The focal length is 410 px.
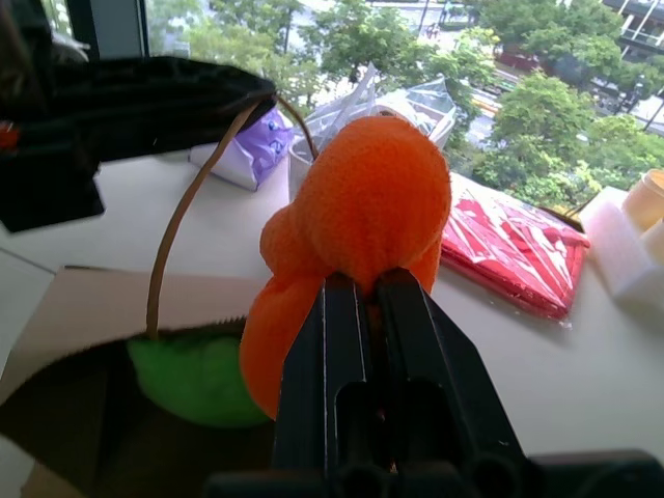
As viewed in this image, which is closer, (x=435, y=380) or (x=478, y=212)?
(x=435, y=380)

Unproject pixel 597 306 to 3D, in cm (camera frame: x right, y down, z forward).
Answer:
(32.1, 6.7, 47.3)

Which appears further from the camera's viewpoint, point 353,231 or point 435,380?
point 353,231

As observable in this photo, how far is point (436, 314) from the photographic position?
0.075 m

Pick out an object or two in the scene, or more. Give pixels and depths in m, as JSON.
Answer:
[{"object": "red packet", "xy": [513, 255], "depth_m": 0.476}]

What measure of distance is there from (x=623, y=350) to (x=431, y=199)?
0.464m

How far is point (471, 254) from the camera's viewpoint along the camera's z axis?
1.511ft

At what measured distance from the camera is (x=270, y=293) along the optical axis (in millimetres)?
113

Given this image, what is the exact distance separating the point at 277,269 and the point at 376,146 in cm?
4.2

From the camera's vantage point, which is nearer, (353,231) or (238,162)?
(353,231)

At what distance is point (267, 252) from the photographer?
0.120m

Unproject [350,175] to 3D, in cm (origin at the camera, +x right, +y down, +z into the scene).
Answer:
(0.6, -1.6, 9.1)

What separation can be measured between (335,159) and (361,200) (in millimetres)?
14

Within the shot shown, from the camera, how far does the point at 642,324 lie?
1.528 ft

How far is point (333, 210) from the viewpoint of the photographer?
0.297ft

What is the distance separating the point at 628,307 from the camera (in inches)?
18.98

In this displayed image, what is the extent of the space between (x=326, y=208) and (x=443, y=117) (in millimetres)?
506

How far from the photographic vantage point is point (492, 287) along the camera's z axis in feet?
1.499
